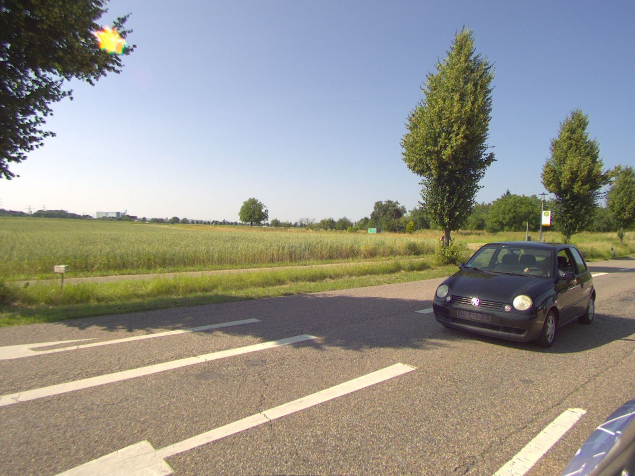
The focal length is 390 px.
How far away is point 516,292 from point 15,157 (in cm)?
959

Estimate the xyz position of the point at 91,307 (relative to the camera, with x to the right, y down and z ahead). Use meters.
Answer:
(-4.35, 1.28, 7.32)

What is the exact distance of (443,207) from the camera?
19.5 metres

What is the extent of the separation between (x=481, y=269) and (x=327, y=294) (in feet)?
12.4

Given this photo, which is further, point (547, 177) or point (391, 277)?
point (547, 177)

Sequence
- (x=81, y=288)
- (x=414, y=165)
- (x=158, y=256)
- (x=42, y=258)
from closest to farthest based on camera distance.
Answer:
1. (x=81, y=288)
2. (x=42, y=258)
3. (x=158, y=256)
4. (x=414, y=165)

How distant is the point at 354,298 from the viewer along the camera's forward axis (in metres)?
9.39

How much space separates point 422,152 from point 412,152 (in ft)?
2.29

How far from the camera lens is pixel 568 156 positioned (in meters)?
33.3

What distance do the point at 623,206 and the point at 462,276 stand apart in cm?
5206

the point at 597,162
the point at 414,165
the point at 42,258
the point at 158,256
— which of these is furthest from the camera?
the point at 597,162

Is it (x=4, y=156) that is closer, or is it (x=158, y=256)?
(x=4, y=156)

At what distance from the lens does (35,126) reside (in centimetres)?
838

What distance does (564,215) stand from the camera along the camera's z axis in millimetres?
33443

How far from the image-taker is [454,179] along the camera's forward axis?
757 inches

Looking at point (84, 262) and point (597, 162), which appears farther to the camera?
point (597, 162)

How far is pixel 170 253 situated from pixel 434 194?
13062 mm

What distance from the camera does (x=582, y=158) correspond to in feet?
104

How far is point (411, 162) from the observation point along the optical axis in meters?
20.5

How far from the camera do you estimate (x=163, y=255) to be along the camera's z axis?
15.5 meters

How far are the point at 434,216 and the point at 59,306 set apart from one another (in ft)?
55.9

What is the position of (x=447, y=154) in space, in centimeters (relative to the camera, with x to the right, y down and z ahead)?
(581, -364, 1810)

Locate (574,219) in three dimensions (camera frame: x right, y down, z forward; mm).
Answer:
(20722, -1403, 33234)
